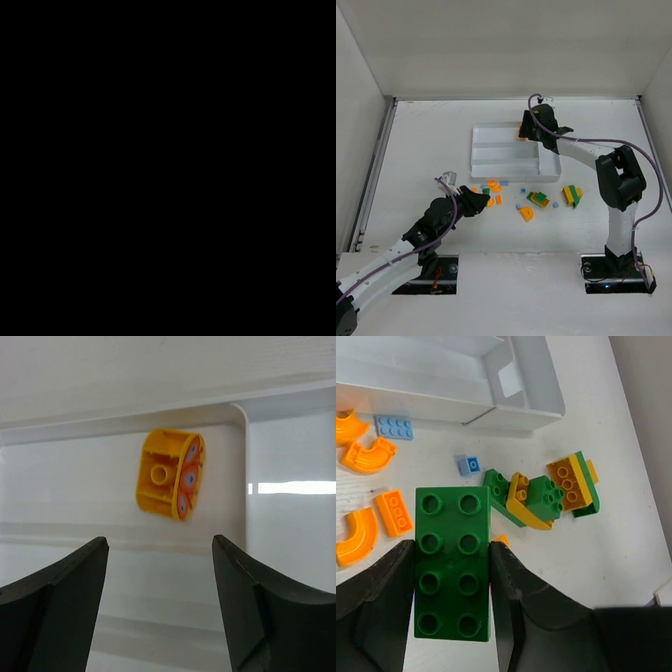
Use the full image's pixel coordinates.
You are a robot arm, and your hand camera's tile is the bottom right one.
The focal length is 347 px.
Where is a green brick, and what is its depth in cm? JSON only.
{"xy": [453, 562], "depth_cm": 13.8}
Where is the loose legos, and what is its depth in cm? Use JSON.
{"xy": [367, 455], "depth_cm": 24.5}
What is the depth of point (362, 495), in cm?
24.1
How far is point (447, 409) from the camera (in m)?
0.286
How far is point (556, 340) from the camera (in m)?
0.531
